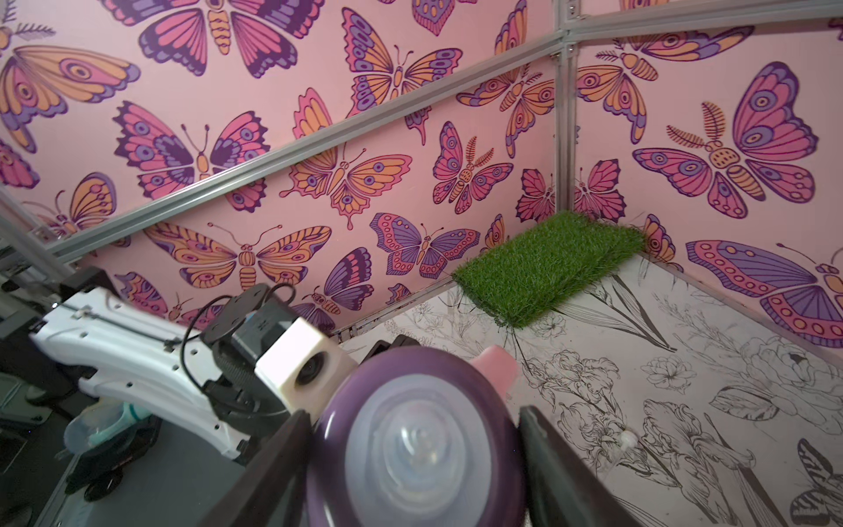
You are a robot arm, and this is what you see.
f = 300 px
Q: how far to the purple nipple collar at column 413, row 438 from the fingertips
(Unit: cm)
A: 1.0 centimeters.
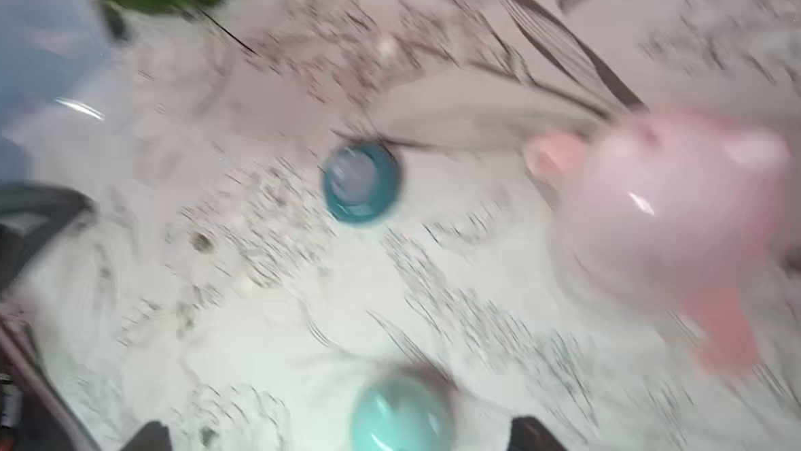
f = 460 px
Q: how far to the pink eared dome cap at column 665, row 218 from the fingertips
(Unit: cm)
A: 13.0 centimeters.
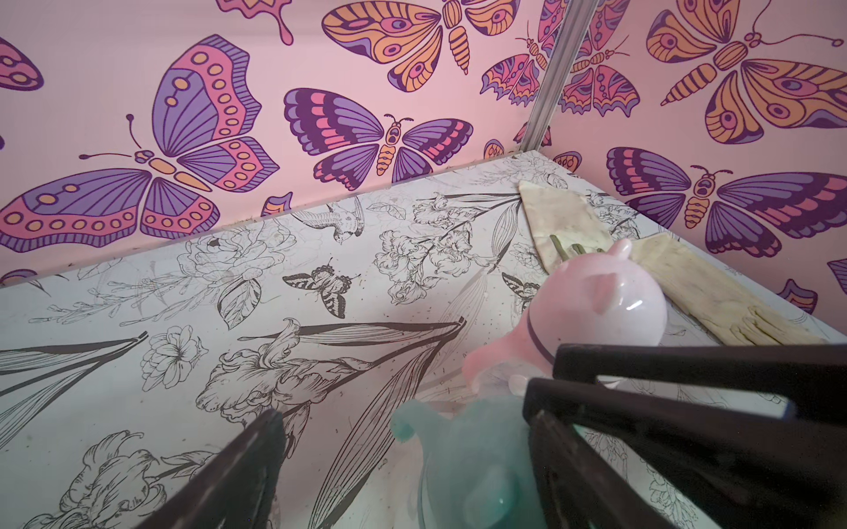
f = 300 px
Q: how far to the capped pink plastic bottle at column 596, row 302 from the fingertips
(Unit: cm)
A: 12.1 centimeters.
